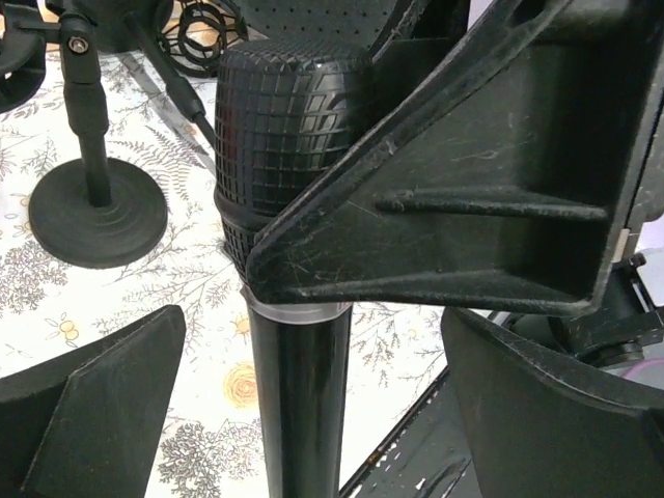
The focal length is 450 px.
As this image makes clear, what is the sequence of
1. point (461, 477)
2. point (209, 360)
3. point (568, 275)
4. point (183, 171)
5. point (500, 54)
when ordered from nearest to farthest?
point (500, 54), point (568, 275), point (209, 360), point (461, 477), point (183, 171)

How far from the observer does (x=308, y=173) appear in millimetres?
100

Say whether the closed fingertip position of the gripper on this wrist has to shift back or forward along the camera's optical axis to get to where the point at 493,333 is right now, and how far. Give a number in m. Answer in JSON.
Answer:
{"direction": "back", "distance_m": 0.037}

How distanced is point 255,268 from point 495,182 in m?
0.058

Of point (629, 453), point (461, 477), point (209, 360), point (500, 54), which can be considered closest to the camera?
point (629, 453)

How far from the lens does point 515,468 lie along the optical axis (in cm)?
9.6

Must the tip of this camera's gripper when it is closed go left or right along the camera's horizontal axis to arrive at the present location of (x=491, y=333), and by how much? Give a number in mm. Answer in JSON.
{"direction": "right", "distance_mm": 46}

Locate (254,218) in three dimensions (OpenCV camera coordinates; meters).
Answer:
(-0.018, -0.007, 0.105)

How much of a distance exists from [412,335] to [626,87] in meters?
0.373

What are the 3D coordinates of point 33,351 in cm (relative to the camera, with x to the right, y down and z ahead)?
(-21.8, 7.4, 31.6)

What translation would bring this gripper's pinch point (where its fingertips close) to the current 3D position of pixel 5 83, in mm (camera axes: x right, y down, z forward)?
(-154, -101, 63)

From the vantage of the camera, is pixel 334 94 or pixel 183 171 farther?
pixel 183 171

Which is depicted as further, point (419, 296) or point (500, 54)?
point (419, 296)

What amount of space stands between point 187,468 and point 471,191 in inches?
12.02

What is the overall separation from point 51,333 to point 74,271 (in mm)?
53

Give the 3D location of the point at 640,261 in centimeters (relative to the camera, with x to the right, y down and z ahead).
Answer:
(25.0, 1.1, 36.3)

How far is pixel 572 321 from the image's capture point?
1.256 feet

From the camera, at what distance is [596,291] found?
0.100 meters

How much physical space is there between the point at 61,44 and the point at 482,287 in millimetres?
258

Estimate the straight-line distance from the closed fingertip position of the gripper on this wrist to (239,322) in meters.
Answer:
0.251

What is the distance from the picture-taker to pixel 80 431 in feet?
0.270

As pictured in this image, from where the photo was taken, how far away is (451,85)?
0.087 metres

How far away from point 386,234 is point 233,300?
311 millimetres

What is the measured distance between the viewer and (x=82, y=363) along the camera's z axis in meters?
0.089

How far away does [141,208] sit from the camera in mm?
385

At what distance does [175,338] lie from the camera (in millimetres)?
139
